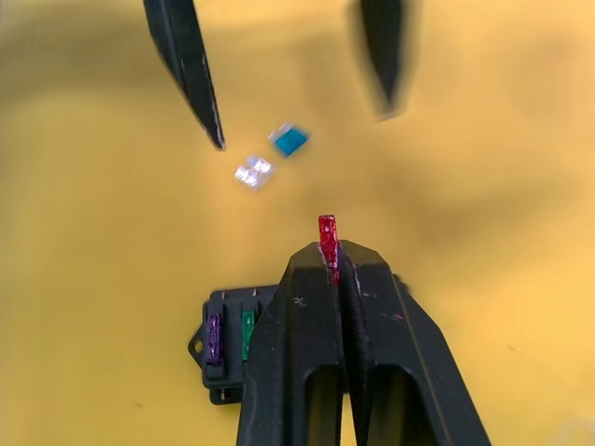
closest between the surface at <206, 376> and the red fuse seen at <326, 235>: red fuse seen at <326, 235>
farthest of the surface at <403, 15> and the surface at <357, 263>: surface at <403, 15>
closer one (the surface at <366, 304>, the surface at <172, 58>): surface at <366, 304>
viewer distance to the surface at <224, 175> (centimeters): 21.3
estimated depth of the surface at <275, 198> (centimeters): 20.5
